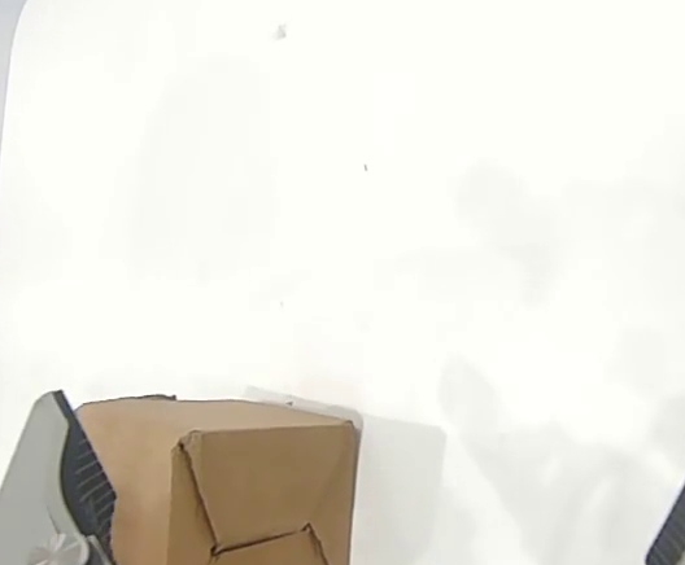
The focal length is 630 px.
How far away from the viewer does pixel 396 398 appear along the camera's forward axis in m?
0.237

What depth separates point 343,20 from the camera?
0.296 metres

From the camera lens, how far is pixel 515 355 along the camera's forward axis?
202 mm

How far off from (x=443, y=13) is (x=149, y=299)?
252mm

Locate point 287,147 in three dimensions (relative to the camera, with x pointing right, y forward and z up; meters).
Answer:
(-0.021, 0.316, 0.066)

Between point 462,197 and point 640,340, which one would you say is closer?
point 640,340

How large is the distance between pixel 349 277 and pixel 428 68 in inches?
3.47

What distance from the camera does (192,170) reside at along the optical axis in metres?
0.388

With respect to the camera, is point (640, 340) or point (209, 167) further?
point (209, 167)

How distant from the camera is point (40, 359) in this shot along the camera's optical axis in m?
0.555

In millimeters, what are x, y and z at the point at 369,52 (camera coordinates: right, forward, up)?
(16, 279, 98)

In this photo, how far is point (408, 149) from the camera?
253 mm

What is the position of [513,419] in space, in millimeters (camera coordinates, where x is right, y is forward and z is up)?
(60, 199, -45)

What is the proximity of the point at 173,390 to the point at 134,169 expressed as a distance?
0.564 ft

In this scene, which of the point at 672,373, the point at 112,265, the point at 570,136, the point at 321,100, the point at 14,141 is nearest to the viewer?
the point at 672,373

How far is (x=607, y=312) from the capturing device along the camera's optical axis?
0.594 feet

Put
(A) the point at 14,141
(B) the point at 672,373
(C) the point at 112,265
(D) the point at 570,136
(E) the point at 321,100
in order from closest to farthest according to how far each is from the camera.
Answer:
(B) the point at 672,373, (D) the point at 570,136, (E) the point at 321,100, (C) the point at 112,265, (A) the point at 14,141

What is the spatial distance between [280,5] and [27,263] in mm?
404

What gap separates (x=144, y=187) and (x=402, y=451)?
0.934 feet

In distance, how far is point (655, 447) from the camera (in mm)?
164

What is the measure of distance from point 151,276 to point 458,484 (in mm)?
266

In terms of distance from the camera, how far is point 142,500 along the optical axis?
20.5 cm

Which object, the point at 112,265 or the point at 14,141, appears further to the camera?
the point at 14,141
